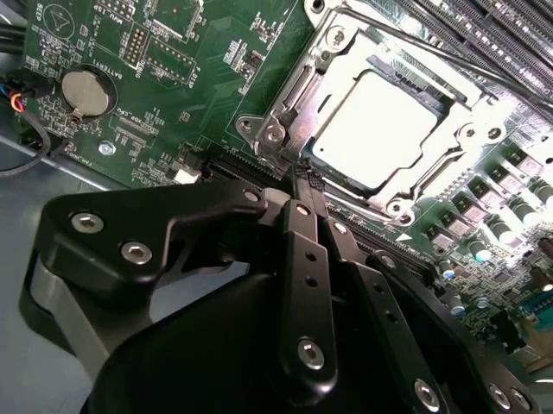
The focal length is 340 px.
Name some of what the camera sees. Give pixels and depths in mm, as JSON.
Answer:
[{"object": "coin battery", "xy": [85, 91], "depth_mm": 145}, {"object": "thin lever rod", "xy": [415, 42], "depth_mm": 130}, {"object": "cpu cover", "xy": [454, 121], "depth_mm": 141}]

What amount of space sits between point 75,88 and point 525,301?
0.877 feet

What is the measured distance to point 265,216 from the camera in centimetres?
11.3

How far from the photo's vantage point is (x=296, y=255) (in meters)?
0.089

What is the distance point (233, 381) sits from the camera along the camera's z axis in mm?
62

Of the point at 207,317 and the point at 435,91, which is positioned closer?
the point at 207,317

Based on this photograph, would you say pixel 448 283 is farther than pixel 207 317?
Yes

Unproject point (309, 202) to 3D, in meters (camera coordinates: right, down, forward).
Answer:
(0.013, -0.001, 0.129)

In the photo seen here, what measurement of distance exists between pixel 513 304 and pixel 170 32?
0.240 metres

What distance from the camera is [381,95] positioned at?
0.136 m

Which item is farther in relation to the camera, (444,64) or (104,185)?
(104,185)

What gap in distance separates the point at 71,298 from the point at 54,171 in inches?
4.77

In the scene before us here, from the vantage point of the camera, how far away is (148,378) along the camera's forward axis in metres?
0.056

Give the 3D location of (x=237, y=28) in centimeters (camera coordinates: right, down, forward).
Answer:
(-1.5, -6.9, 13.3)

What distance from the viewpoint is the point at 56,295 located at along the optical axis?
7.1 cm

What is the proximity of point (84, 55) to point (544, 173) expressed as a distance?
0.214 metres

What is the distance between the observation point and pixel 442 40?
0.424 ft

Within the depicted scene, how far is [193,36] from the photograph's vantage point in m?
0.136
